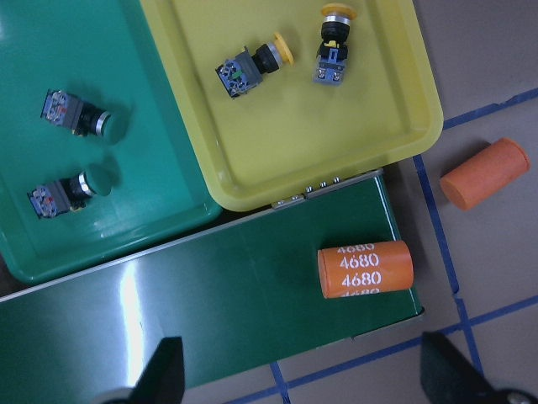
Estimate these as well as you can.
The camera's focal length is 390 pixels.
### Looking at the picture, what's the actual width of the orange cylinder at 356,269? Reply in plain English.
Width-wise, the orange cylinder at 356,269 comes in at 4.5 cm.

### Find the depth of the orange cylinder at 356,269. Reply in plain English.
Relative to the camera, the orange cylinder at 356,269 sits at a depth of 35.9 cm.

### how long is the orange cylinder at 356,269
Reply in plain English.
The overall length of the orange cylinder at 356,269 works out to 8.6 cm.

